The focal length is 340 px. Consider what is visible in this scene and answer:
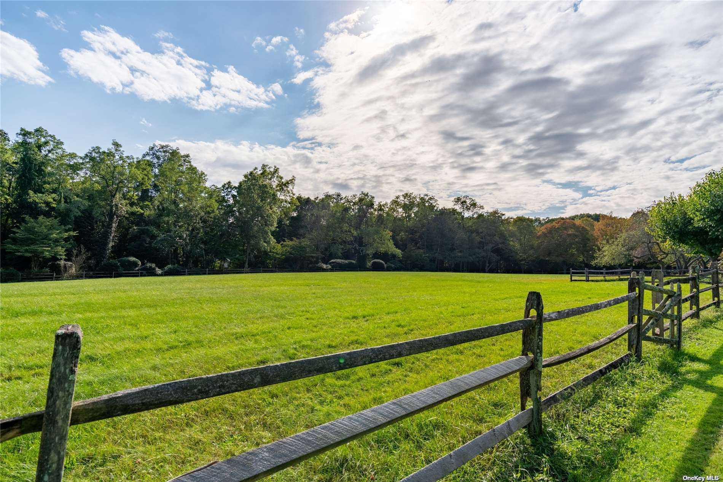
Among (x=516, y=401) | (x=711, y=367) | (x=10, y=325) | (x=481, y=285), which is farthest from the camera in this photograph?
(x=481, y=285)

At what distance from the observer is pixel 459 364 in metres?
6.32

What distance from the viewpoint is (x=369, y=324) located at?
991 cm

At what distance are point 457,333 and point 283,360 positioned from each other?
4426 millimetres

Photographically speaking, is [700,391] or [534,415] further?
[700,391]

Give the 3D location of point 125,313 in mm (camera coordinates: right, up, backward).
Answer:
(-7773, -2390, -11102)

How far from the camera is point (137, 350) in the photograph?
7.16 metres

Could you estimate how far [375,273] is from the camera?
146ft

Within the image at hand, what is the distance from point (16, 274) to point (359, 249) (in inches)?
1867

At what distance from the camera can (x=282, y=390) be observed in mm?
5211

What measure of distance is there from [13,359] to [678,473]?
10.1 meters

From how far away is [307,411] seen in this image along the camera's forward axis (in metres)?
4.57

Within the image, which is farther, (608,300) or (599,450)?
(608,300)

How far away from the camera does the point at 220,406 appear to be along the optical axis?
4715mm

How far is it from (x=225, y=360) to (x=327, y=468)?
3944mm

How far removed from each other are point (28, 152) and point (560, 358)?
57165 mm

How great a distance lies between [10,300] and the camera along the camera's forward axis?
44.3 feet

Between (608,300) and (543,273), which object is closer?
(608,300)

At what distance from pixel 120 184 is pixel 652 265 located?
7437 centimetres

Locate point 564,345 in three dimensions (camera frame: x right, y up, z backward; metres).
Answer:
(4.53, -2.32, -7.50)

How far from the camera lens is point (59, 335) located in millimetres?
1361

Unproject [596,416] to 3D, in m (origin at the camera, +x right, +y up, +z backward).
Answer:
(2.94, -2.20, -4.21)

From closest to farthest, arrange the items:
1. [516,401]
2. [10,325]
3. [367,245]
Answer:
[516,401] < [10,325] < [367,245]
